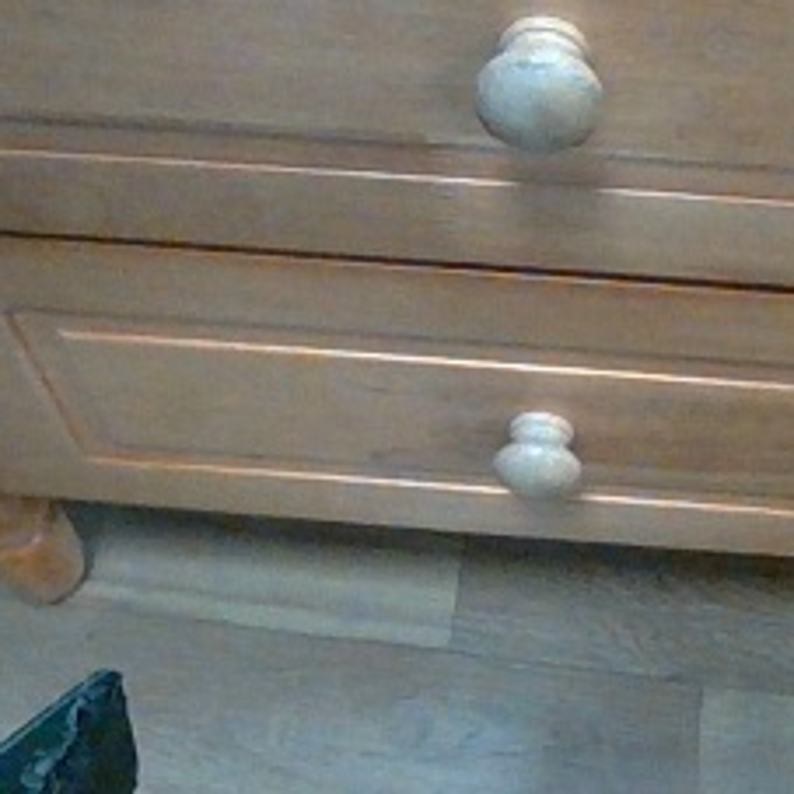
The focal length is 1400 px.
the knob seen at [540, 92] broader than 6 cm No
